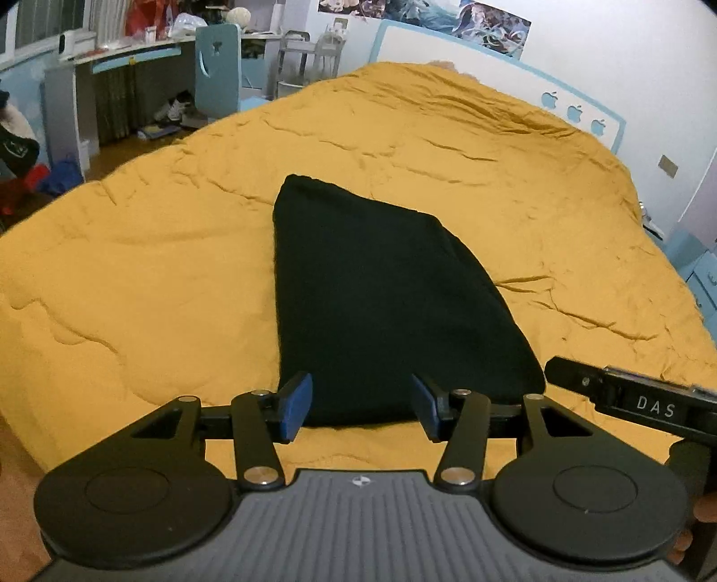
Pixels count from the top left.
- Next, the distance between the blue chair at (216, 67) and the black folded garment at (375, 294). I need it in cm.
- 120.7cm.
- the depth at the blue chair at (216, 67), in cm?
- 95.0cm.
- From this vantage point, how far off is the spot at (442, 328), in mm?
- 322mm.
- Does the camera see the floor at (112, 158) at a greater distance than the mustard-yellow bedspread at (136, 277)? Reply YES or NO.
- YES.
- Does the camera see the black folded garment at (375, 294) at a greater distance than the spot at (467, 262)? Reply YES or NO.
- NO.
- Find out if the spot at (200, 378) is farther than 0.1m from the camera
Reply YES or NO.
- YES.
